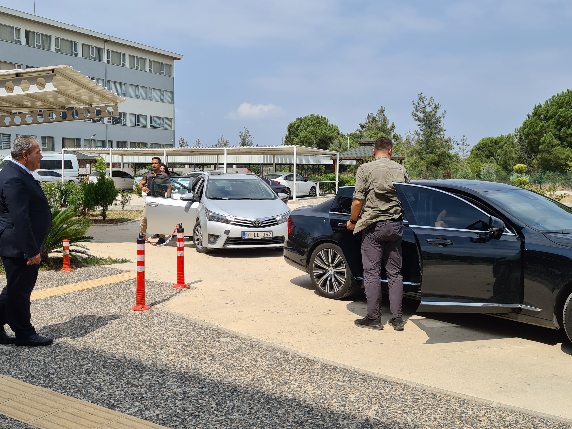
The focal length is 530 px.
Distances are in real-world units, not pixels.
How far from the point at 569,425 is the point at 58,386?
360 centimetres

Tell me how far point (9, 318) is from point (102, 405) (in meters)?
1.81

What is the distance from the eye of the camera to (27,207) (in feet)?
15.3

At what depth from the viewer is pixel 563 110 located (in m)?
49.5

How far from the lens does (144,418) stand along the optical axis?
136 inches

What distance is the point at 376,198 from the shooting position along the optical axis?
5633 millimetres

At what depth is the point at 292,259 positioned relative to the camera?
7.54m

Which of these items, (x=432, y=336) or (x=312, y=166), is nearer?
(x=432, y=336)

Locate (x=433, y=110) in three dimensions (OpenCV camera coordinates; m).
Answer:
(16.43, -11.62, 58.96)

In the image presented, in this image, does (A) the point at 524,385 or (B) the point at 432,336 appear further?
(B) the point at 432,336

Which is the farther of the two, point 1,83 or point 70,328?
point 1,83

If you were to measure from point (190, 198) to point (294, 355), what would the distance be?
7.31 meters

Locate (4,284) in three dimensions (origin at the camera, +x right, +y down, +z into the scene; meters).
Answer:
(-4.21, 1.05, 7.75)

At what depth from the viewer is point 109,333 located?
5387 millimetres

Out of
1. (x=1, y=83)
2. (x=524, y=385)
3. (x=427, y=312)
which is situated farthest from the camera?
(x=1, y=83)

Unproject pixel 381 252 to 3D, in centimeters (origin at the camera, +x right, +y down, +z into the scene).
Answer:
(102, 40, 564)

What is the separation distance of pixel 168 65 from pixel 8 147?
68.6 ft

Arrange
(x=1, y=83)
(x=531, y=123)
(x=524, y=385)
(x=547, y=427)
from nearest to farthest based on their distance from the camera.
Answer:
(x=547, y=427), (x=524, y=385), (x=1, y=83), (x=531, y=123)

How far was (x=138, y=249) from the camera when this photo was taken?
6.34m

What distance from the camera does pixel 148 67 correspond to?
5417 centimetres

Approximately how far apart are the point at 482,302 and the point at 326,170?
179 feet

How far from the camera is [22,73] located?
10694mm

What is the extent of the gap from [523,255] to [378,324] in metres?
1.62
